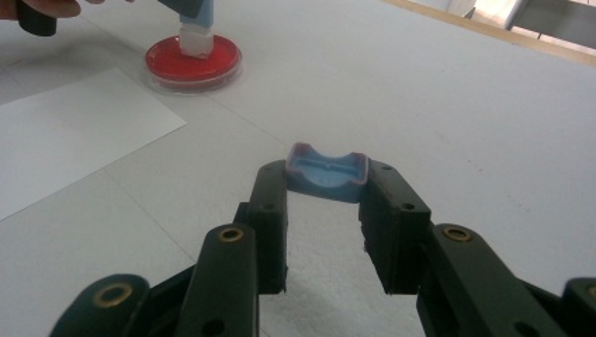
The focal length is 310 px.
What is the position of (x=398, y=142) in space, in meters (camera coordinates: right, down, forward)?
(0.071, -0.018, 0.215)

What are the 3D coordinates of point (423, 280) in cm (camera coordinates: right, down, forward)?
(2.9, 2.6, 7.1)

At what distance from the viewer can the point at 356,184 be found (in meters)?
0.082

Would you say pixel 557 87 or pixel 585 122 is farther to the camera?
pixel 557 87

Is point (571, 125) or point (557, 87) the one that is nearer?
point (571, 125)

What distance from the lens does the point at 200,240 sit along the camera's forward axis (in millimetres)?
155

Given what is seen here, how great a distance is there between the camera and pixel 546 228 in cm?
17.3

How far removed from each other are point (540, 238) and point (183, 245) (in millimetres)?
192

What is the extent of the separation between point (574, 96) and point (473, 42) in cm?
11.0

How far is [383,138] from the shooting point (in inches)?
8.54

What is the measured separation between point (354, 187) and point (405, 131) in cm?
15.9

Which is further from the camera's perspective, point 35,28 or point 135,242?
point 35,28

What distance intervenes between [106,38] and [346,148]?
26.1 centimetres

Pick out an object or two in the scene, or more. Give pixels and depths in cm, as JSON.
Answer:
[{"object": "stamp", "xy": [197, 28], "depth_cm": 23.3}, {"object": "small blue curved cap", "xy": [326, 172], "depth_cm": 8.2}]

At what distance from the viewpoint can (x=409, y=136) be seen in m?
0.220

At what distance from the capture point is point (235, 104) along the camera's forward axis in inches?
9.21

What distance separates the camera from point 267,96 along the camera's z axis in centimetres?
24.4

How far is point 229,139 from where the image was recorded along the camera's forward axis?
0.679ft
